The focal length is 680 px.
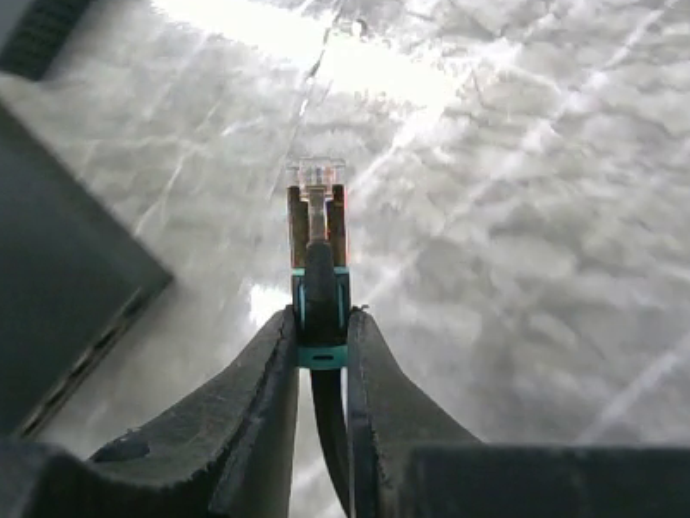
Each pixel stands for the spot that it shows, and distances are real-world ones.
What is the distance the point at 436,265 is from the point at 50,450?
7.22 inches

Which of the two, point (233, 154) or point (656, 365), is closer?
point (656, 365)

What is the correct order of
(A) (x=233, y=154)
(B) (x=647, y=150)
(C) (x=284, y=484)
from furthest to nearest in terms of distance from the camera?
1. (A) (x=233, y=154)
2. (B) (x=647, y=150)
3. (C) (x=284, y=484)

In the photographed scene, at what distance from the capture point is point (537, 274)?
208 millimetres

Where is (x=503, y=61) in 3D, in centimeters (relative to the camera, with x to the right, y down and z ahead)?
(4.8, -6.0, 20.5)

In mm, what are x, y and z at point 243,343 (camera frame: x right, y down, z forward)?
(-34, 28, 230)

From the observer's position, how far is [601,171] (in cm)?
20.2

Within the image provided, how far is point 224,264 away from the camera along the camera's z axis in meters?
0.23

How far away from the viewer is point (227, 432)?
0.08 meters

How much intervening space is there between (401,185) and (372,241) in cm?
2.0

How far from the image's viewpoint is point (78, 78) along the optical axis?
0.24 metres

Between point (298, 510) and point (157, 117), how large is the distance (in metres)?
0.14

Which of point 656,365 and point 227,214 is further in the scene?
point 227,214

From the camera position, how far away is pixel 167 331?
0.773ft

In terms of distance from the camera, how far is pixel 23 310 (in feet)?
0.72

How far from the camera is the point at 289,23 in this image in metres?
0.22

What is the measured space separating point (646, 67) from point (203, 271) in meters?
0.15

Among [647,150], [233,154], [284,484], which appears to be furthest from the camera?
[233,154]

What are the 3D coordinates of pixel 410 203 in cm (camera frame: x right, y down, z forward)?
(2.1, -1.7, 21.4)

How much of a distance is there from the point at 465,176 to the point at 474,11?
51 mm

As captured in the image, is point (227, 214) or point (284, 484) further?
point (227, 214)

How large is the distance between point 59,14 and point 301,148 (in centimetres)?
9.3

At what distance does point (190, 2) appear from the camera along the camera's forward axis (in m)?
0.23
